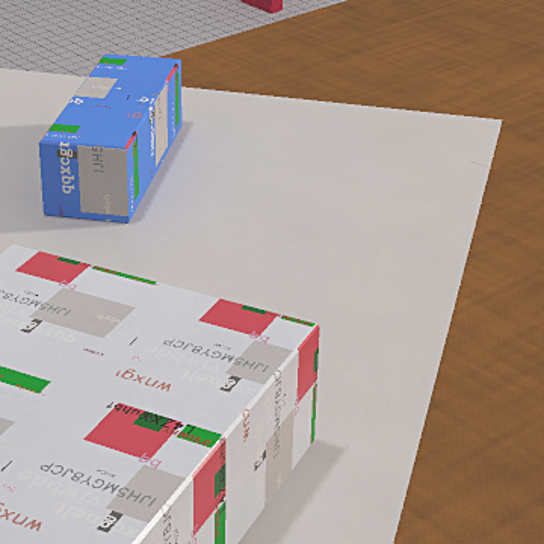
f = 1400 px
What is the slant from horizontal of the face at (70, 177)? 90°
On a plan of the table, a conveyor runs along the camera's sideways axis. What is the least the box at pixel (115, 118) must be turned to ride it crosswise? 9°
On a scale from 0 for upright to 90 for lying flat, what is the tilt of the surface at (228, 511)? 0°
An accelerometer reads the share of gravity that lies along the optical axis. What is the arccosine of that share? 60°
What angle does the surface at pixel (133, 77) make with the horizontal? 0°
